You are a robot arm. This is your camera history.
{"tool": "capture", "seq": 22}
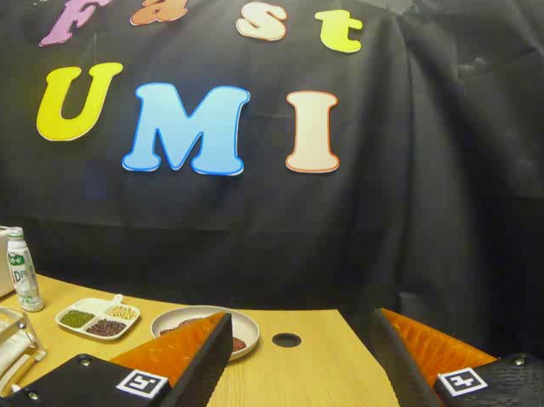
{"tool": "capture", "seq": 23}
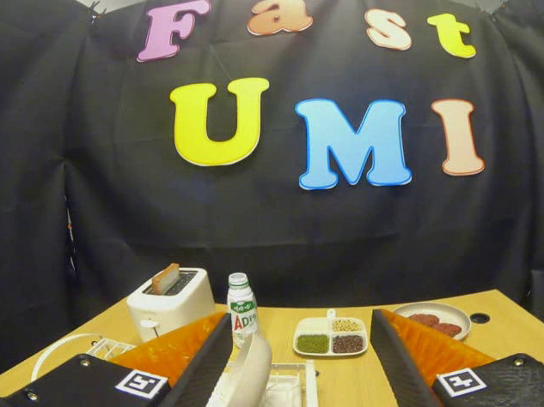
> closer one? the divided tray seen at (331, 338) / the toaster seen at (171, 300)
The toaster
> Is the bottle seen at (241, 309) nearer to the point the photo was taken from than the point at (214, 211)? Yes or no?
Yes
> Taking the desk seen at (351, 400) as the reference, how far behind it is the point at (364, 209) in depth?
47.8 cm
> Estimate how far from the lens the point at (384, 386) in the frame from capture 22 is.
26.7 cm
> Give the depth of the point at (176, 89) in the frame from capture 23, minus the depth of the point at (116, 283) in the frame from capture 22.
13.3 cm
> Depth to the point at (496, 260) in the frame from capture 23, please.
73.6 cm
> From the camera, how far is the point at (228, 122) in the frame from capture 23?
82.1 cm
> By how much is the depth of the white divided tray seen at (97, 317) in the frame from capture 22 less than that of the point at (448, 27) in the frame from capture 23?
34.2 cm
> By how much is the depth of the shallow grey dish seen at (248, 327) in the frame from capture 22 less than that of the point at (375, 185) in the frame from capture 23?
34.4 cm
